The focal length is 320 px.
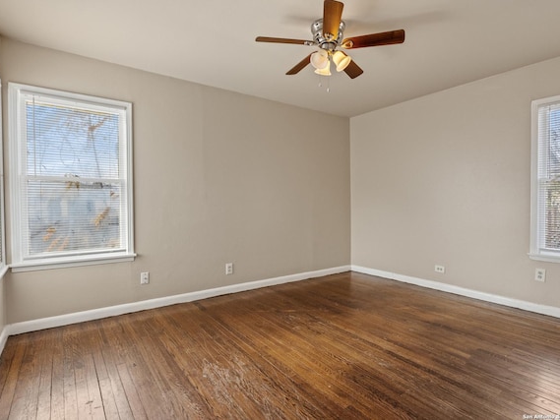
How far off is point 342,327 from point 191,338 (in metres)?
1.36

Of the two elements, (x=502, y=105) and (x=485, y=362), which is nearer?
(x=485, y=362)

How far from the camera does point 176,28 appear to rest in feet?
8.66

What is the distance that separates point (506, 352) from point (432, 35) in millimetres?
2632

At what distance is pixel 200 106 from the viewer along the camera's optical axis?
385 centimetres

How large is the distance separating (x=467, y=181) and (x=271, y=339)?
2.96 metres

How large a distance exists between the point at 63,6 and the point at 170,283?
8.82ft

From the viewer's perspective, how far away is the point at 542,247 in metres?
3.21

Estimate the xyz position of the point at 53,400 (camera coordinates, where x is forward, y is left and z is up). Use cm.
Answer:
(197, 135, -114)

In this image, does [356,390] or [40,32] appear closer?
[356,390]

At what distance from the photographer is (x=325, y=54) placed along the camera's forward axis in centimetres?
242

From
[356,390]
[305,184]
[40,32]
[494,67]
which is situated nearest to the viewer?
[356,390]

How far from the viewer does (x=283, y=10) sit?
7.79ft

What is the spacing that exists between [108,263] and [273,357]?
1.99 meters

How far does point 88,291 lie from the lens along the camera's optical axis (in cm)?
324

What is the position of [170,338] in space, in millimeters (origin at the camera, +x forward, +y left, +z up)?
(2797, 936, -1110)

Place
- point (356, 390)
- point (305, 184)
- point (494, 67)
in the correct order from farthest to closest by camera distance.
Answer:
point (305, 184) > point (494, 67) > point (356, 390)

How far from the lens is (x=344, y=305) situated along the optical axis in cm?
359

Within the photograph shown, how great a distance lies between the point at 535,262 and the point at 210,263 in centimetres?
360

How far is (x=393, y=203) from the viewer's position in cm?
465

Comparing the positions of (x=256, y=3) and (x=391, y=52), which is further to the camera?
(x=391, y=52)

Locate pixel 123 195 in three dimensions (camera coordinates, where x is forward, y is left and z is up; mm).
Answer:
(3441, 1642, 155)

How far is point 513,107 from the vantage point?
3.36m
